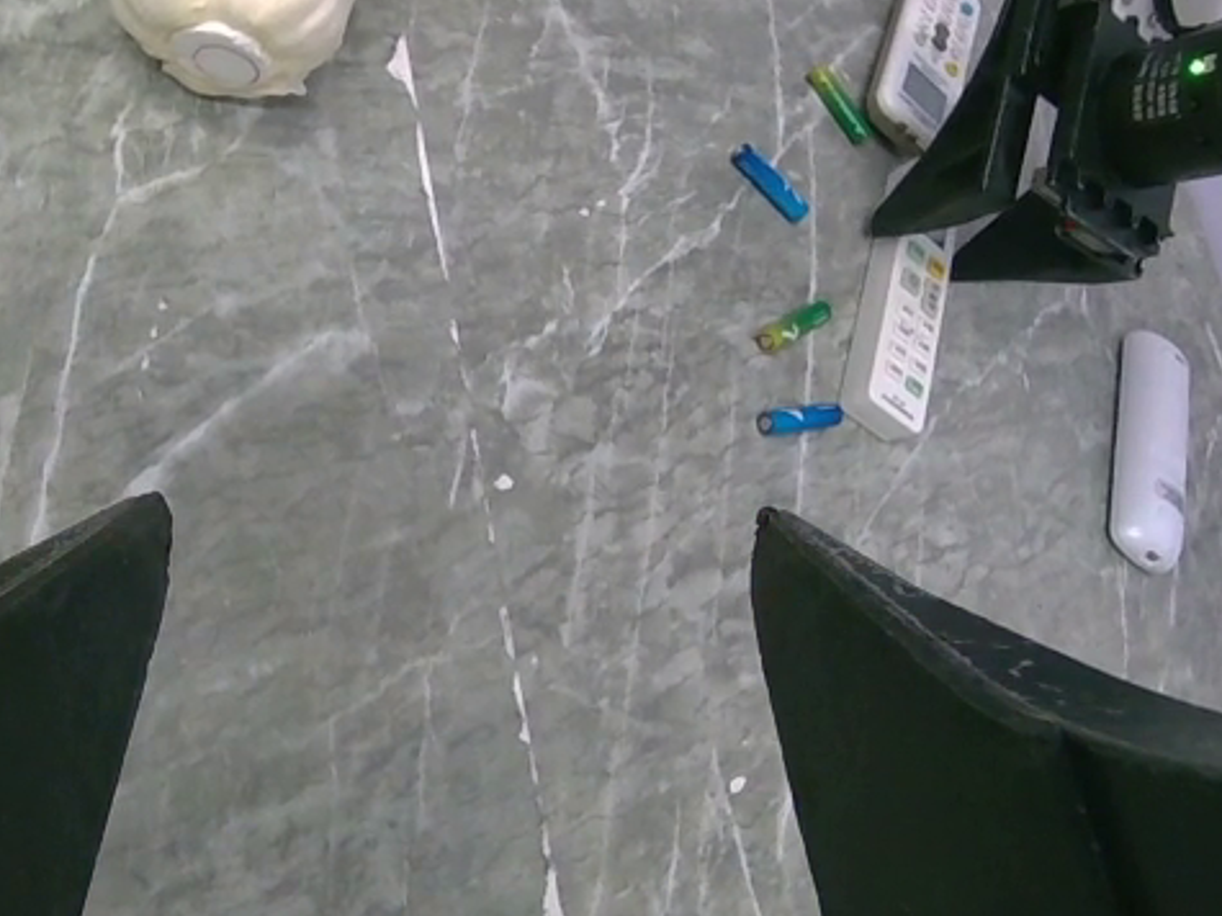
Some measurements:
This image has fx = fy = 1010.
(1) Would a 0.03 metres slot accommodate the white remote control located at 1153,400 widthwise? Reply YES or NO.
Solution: NO
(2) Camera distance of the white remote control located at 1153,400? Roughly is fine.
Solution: The camera is separated from the white remote control located at 1153,400 by 0.56 metres.
